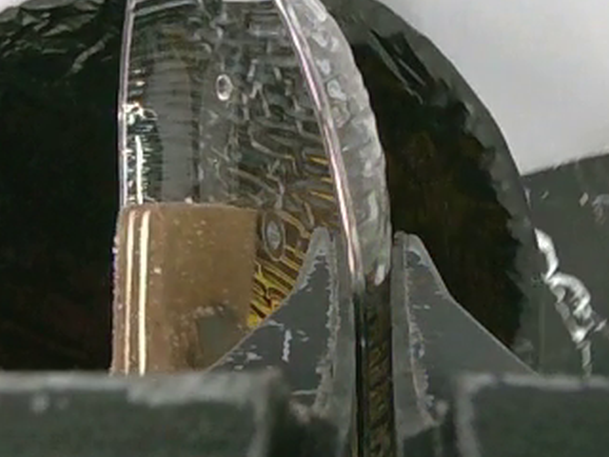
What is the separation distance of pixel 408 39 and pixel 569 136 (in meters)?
0.28

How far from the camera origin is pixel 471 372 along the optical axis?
8.2 cm

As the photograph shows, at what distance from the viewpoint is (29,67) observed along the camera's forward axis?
295 mm

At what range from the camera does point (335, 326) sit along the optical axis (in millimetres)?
99

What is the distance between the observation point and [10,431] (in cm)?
3.5

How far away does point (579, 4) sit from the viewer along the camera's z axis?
0.36 metres

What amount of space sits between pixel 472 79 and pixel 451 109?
0.17 m

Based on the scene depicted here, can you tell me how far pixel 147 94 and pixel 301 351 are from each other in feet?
0.50

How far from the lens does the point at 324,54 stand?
12.0 cm

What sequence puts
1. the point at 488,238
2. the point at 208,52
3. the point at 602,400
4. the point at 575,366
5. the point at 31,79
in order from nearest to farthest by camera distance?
1. the point at 602,400
2. the point at 208,52
3. the point at 488,238
4. the point at 31,79
5. the point at 575,366

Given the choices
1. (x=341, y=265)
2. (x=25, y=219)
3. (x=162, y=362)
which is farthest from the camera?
(x=25, y=219)

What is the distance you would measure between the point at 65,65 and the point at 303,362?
9.80 inches

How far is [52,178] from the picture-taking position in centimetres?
33.8

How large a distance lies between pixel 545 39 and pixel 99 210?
24.7 cm

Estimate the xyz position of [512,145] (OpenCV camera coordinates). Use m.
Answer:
(0.140, -0.055, 0.489)

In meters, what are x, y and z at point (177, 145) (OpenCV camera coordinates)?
(-0.037, -0.025, 0.226)

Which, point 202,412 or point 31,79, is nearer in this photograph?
point 202,412

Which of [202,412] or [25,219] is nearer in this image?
[202,412]

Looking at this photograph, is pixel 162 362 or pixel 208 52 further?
pixel 208 52

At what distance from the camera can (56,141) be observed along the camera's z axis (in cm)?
32.7

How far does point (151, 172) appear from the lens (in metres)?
0.23

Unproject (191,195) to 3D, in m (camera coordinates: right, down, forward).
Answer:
(-0.033, -0.010, 0.226)

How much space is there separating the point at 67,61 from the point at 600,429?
299 millimetres
